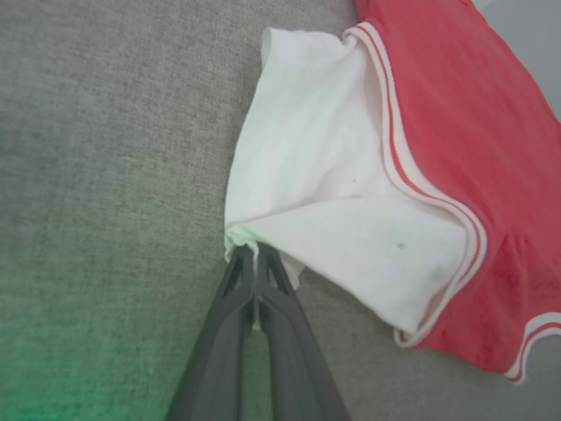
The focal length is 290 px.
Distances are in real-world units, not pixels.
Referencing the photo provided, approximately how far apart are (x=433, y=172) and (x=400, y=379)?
0.099 m

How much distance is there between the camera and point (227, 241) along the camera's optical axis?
94 millimetres

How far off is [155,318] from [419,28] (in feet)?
0.700

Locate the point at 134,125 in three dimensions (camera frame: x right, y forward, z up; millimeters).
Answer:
(-45, 87, 27)

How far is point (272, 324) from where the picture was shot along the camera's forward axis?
2.78 inches

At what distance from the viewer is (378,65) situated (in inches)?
5.50

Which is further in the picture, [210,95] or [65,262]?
[210,95]

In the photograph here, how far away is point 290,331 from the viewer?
0.067m

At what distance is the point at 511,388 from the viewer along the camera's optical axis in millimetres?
162

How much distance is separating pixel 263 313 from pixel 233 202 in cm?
3.9

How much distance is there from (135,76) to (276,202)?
62 millimetres

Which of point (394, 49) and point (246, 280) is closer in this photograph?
point (246, 280)

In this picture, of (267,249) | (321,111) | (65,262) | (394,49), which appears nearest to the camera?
(65,262)

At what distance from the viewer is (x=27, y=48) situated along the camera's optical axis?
0.077 m

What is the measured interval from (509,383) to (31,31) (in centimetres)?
26.8

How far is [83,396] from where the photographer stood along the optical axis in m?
0.066

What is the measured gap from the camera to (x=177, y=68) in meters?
0.099

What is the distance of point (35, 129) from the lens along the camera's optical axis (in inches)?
2.89

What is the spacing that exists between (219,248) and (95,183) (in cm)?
4.1

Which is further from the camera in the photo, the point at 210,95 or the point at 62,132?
the point at 210,95

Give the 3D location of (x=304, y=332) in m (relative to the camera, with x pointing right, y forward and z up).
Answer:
(0.006, 0.067, -0.029)

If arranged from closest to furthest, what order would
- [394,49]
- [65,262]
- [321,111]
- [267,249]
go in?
[65,262]
[267,249]
[321,111]
[394,49]

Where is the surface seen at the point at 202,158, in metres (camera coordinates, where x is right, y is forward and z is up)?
(-0.026, 0.096, 0.017)
